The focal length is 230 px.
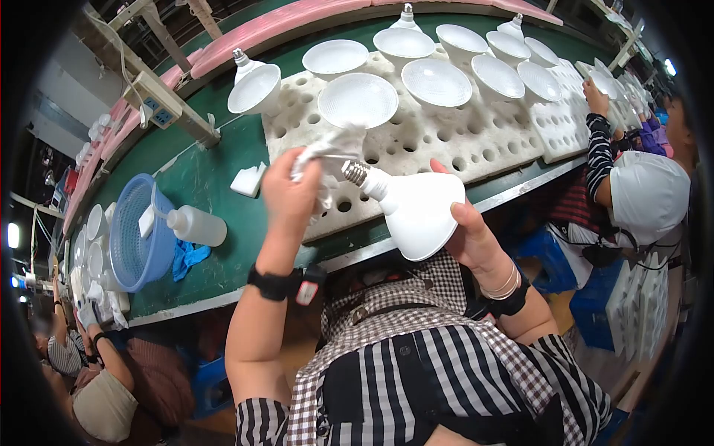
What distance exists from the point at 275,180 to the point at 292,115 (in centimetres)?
22.2

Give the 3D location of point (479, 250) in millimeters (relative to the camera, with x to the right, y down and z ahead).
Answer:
(140, 33, 233)

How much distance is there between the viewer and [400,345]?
0.708 feet

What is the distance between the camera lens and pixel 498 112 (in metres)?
0.377

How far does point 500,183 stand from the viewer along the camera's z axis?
382 mm

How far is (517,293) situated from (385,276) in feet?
1.116

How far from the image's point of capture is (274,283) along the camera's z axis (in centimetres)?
26.2

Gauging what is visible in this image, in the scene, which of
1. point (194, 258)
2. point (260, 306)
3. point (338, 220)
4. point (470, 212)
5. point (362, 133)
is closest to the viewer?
point (470, 212)

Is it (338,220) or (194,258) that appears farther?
(194,258)

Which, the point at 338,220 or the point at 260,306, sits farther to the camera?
the point at 338,220

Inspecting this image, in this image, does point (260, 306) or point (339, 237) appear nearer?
point (260, 306)

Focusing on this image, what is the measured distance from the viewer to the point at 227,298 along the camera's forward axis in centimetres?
37.5

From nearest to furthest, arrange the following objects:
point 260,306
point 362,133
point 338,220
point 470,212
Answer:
point 470,212 < point 260,306 < point 362,133 < point 338,220

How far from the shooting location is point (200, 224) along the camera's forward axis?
0.324 meters

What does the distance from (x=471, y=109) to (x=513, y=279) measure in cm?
33.1

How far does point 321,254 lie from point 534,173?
0.475 metres

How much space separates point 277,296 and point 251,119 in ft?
1.339

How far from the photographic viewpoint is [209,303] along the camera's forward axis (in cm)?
37.7

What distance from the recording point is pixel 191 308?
14.72 inches

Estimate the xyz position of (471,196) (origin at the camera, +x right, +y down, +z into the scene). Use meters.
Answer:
(0.209, -0.047, 0.380)

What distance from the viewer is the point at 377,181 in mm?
239

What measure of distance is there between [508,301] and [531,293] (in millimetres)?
41

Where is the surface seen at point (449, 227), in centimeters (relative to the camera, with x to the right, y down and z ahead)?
(9.3, 0.5, 21.8)
